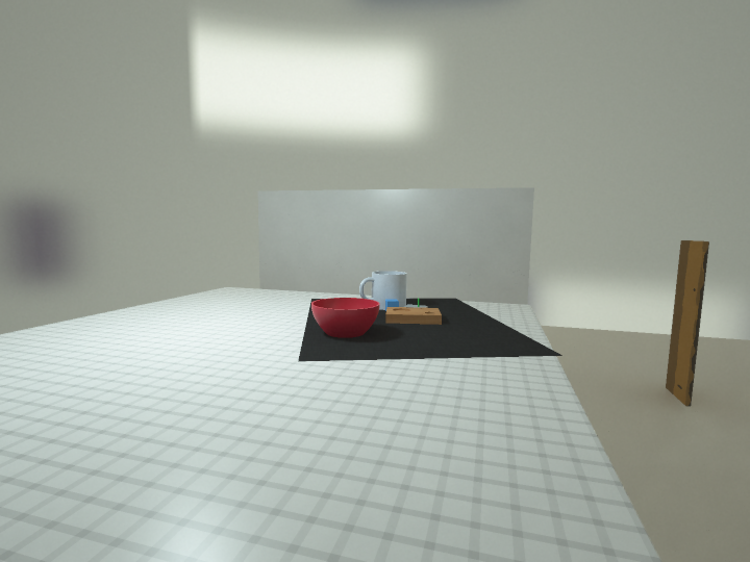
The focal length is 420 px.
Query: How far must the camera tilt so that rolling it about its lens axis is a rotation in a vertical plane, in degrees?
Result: 7
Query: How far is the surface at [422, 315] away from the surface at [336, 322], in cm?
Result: 21.7
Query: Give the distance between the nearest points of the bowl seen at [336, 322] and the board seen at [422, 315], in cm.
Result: 6.1
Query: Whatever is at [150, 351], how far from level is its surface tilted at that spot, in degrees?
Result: 0
